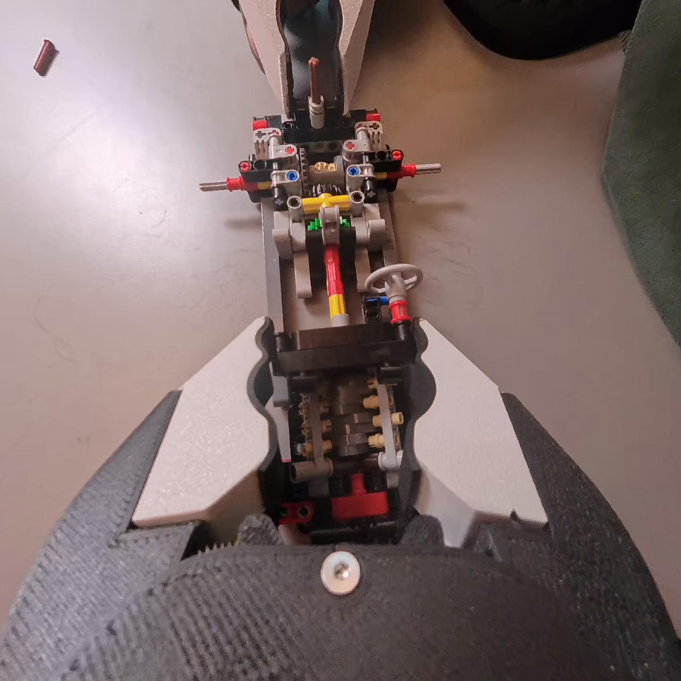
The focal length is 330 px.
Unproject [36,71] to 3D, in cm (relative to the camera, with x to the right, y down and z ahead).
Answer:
(-20.4, -17.9, 22.6)

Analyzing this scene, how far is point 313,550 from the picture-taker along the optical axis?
5.3cm

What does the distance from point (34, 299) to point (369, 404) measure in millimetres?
192

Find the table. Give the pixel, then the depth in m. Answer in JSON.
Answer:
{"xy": [102, 319], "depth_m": 0.178}

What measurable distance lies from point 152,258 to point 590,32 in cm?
33.1

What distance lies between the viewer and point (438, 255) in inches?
7.59

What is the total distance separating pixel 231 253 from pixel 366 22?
136 millimetres

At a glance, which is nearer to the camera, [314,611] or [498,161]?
[314,611]

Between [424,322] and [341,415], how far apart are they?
0.170 ft

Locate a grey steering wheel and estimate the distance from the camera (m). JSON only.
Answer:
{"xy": [390, 278], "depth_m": 0.145}

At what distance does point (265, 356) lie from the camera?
0.347ft

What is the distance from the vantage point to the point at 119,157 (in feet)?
0.684

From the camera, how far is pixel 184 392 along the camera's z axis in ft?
0.297

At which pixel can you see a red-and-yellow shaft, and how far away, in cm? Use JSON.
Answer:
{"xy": [335, 281], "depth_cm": 15.4}

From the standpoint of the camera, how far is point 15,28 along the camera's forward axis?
23.7 centimetres

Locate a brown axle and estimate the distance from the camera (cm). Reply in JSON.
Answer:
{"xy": [315, 77], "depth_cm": 16.4}

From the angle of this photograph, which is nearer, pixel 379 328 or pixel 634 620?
pixel 634 620

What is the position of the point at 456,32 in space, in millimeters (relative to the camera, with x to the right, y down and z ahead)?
(84, -223, 244)

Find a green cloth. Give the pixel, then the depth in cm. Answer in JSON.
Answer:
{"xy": [677, 214], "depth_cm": 17.4}

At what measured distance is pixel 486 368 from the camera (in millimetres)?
174

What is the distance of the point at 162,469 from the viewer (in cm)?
6.9

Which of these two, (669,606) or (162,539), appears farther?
(669,606)
